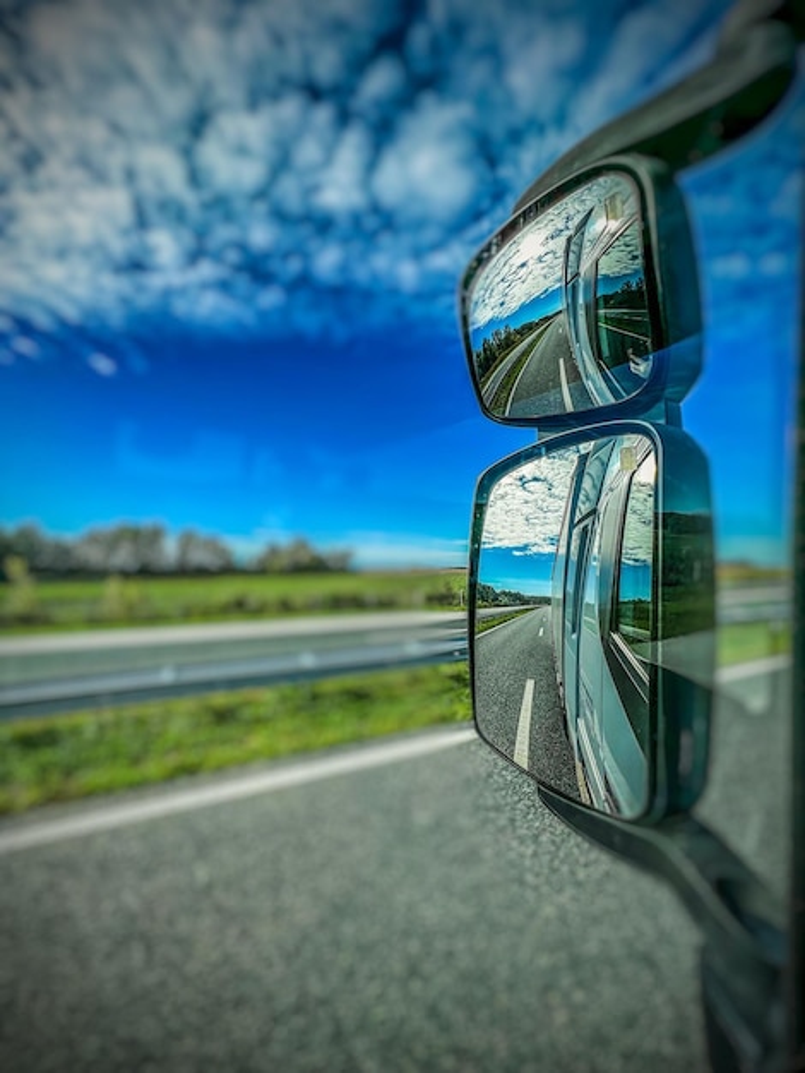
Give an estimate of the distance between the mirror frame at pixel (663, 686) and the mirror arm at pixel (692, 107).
0.52 m
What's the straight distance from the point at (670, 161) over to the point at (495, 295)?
0.29 m
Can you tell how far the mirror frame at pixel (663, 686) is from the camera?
0.74 m
